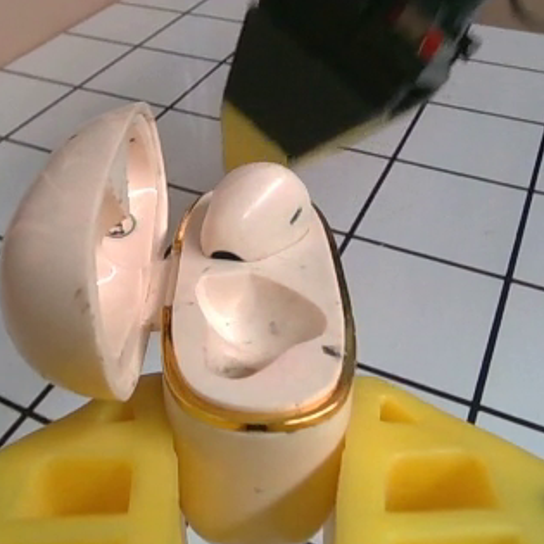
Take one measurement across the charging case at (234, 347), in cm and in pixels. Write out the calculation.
Physical size ≈ 4.5 cm
Edges: (50, 161), (339, 453)
Size in pixels = √((339 - 50)² + (453 - 161)²) = 411 px
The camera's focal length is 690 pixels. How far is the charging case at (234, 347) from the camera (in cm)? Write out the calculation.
Depth = focal length · physical size / size in pixels = 690 · 4.5 / 411 = 7.6 cm
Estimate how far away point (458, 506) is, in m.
0.070
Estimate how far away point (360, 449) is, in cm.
7.1
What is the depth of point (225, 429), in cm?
6.7
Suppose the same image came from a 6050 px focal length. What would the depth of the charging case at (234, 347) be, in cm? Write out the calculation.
Depth = focal length · physical size / size in pixels = 6050 · 4.5 / 411 = 66.2 cm
